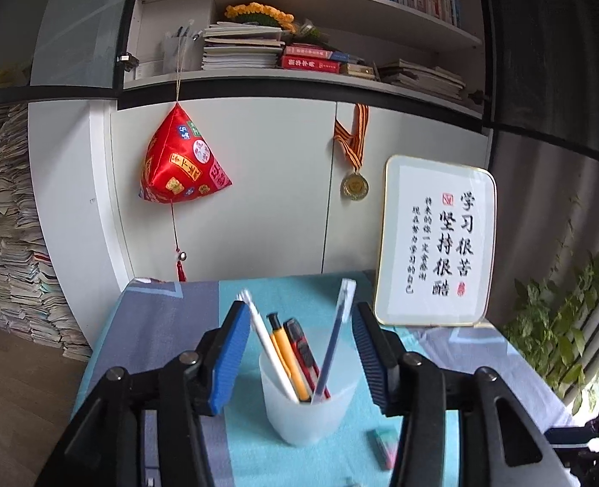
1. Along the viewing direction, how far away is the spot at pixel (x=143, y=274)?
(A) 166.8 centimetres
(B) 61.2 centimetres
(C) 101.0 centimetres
(B) 61.2 centimetres
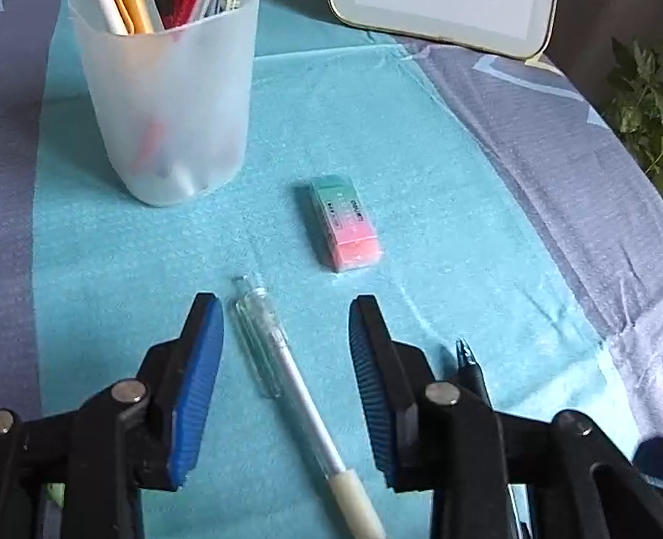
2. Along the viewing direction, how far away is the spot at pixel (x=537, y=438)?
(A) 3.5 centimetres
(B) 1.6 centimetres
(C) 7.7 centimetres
(C) 7.7 centimetres
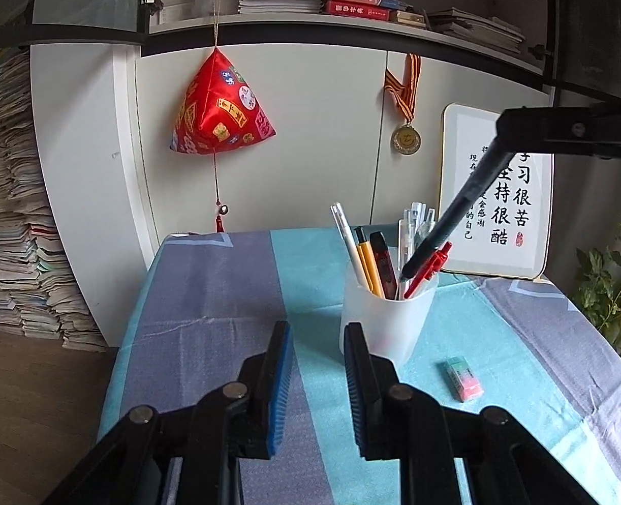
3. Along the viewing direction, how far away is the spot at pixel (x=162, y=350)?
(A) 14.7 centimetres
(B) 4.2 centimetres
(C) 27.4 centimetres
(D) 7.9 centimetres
(C) 27.4 centimetres
